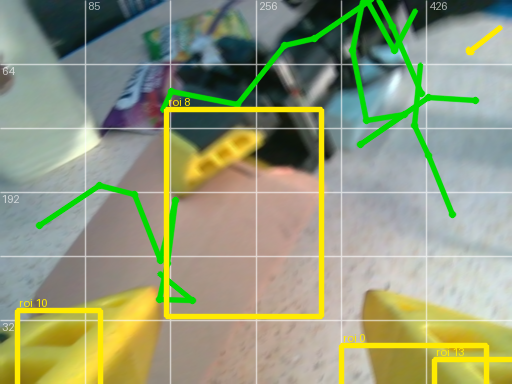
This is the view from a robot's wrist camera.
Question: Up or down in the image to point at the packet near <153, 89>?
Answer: up

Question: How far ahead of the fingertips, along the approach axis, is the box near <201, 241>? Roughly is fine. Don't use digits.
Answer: seven centimetres

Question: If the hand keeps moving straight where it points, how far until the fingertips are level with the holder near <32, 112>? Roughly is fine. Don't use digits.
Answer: twenty-four centimetres

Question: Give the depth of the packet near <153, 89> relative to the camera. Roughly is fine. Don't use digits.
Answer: thirty-eight centimetres

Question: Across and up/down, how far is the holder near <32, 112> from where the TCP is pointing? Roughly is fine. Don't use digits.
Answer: left by twenty-three centimetres, up by zero centimetres

